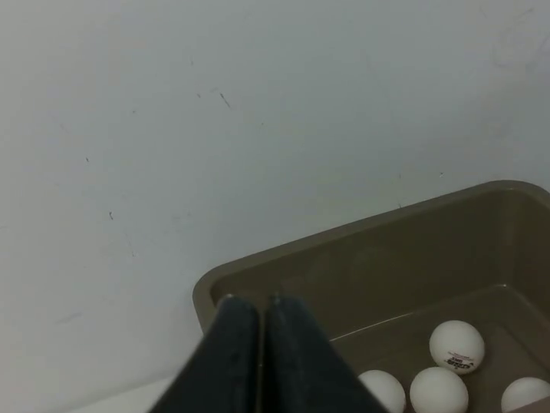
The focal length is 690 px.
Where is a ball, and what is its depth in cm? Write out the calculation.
Pixel: (439, 393)
Edges: (410, 396), (468, 396)
Apparent size = 468 − 410 = 58 px
Real size ≈ 3.9 cm
Distance = focal length × real size ÷ apparent size = 690 × 3.9 ÷ 58 = 46.4 cm
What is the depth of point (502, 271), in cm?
60.5
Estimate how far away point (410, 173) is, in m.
0.575
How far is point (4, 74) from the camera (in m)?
0.445
